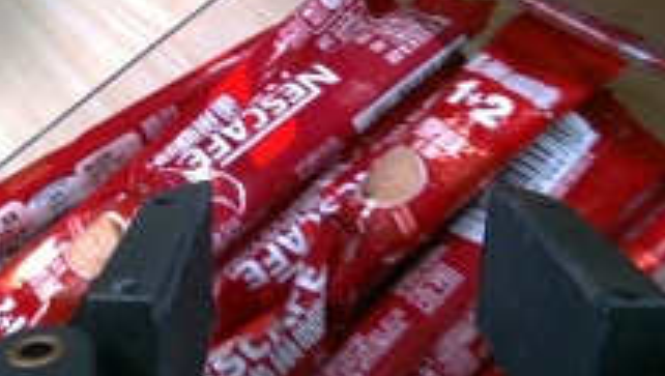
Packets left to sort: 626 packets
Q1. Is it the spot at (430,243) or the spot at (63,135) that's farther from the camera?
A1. the spot at (63,135)

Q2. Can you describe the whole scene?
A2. A pile of shiny Nescafe stick packets lies in view, overlapping one another. Two gripper jaws reach in from the lower left and lower right. A pale, wood-like surface shows at the upper left.

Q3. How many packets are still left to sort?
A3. 626 packets

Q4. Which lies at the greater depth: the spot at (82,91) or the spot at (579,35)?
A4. the spot at (82,91)

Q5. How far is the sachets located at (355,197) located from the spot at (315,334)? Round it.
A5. 3 centimeters

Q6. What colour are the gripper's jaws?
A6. Black or dark grey

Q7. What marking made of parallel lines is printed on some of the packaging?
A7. A barcode of dark lines on a white background is printed on it.

